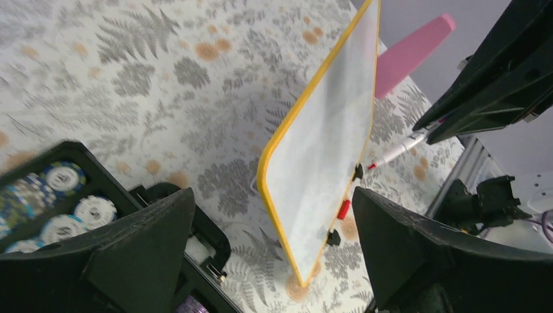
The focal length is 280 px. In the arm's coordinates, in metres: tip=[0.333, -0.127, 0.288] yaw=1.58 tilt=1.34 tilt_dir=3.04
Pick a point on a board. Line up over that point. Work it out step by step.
Board: at (312, 153)
Going straight down, the gripper lands at: (189, 252)
Gap right in the image ≈ 0.086 m
Gap up in the image ≈ 0.085 m
Image right, in the arm's axes = (cos(yaw), sin(yaw)) = (cos(1.58), sin(1.58)) = (-0.009, 1.000)
Image up, in the arm's axes = (-sin(yaw), cos(yaw)) = (-1.000, -0.009)
Move = gap right × image right + gap up × image up = 0.086 × (-0.009, 1.000) + 0.085 × (-1.000, -0.009) = (-0.086, 0.085) m
New position = tip + move = (0.333, -0.127) + (-0.086, 0.085) = (0.247, -0.042) m
Length of the move = √((-0.086)² + 0.085²) = 0.121 m
Lined up already (within 0.02 m)? 0.121 ≥ 0.02, so no
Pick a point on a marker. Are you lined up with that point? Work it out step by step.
Marker: at (417, 136)
Going straight down, the gripper lands at: (189, 252)
Gap right in the image ≈ 0.133 m
Gap up in the image ≈ 0.070 m
Image right, in the arm's axes = (cos(yaw), sin(yaw)) = (cos(1.58), sin(1.58)) = (-0.009, 1.000)
Image up, in the arm's axes = (-sin(yaw), cos(yaw)) = (-1.000, -0.009)
Move = gap right × image right + gap up × image up = 0.133 × (-0.009, 1.000) + 0.070 × (-1.000, -0.009) = (-0.071, 0.132) m
New position = tip + move = (0.333, -0.127) + (-0.071, 0.132) = (0.262, 0.005) m
Length of the move = √((-0.071)² + 0.132²) = 0.150 m
Lined up (within 0.02 m)? 0.150 ≥ 0.02, so no
